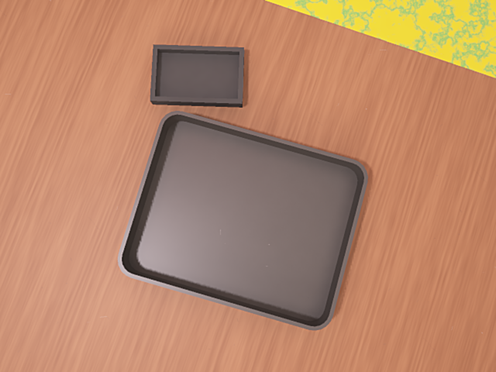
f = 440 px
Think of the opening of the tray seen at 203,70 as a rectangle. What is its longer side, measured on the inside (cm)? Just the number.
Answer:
7.4
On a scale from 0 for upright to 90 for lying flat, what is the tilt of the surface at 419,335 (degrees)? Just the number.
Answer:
90
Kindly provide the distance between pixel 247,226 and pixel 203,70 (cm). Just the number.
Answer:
14.7
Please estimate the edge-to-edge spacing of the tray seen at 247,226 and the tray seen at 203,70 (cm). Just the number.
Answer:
1.2
